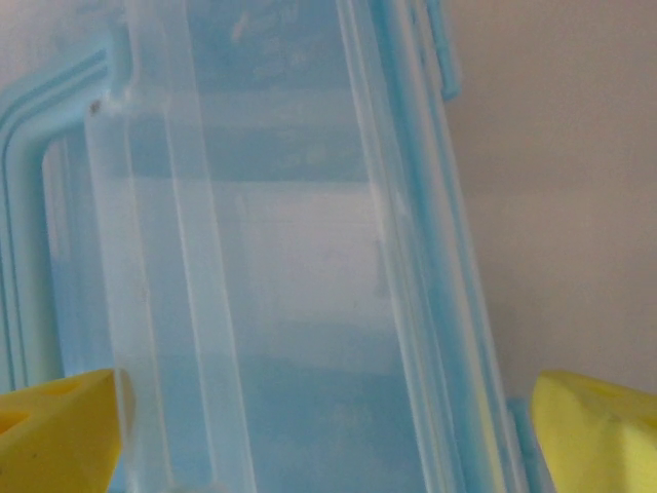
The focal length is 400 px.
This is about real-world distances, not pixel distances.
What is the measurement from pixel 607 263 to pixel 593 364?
0.04 meters

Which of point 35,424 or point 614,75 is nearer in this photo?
point 35,424

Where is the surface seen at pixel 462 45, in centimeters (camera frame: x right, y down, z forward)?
(6.6, -9.8, 19.6)

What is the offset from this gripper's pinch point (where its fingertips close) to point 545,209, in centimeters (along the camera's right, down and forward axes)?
(9.8, -5.1, 8.8)

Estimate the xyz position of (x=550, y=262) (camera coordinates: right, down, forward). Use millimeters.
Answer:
(101, 7, 180)

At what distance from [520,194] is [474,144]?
32 mm

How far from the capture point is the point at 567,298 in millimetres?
178

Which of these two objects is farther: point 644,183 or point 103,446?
point 644,183

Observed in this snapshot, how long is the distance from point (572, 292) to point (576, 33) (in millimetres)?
118

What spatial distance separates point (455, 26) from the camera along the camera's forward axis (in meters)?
0.20

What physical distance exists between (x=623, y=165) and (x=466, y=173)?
0.07 meters

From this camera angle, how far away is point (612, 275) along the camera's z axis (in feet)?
0.57

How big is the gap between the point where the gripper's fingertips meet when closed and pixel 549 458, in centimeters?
5.0

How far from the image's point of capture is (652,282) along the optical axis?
0.17 meters

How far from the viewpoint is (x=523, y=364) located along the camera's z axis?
18.1 centimetres

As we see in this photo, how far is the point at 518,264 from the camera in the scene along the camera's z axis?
184 mm

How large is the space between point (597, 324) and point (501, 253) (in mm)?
50

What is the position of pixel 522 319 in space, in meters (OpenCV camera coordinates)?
(0.089, 0.033, 0.182)

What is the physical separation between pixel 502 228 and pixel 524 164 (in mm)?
31

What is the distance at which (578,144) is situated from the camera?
180 mm

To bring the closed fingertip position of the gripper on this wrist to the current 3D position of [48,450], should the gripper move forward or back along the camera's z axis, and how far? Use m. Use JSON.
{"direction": "back", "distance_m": 0.026}

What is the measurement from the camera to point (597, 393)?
78 mm

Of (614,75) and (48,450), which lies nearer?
(48,450)

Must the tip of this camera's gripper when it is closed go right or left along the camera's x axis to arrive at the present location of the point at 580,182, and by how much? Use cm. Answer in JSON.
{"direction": "right", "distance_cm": 11.2}

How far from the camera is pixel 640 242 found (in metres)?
0.17
